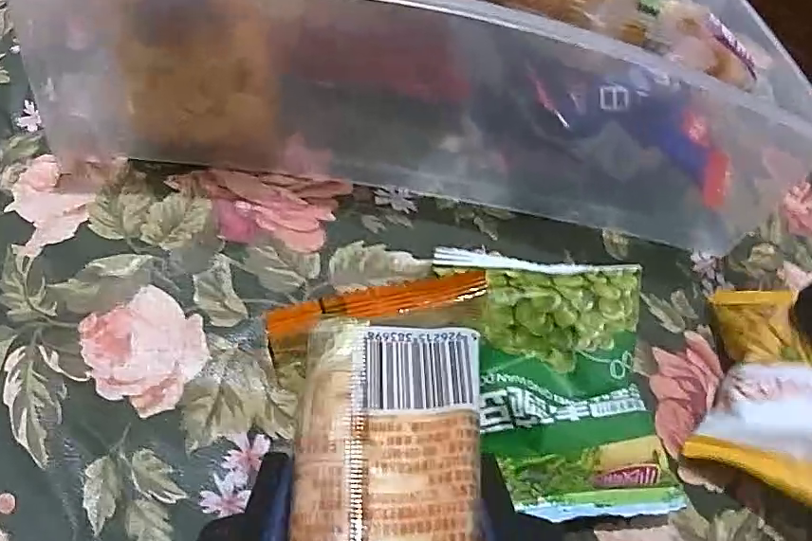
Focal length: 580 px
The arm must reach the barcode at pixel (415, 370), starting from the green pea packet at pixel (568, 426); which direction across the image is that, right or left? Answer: left
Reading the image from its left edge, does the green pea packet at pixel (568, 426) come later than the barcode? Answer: yes
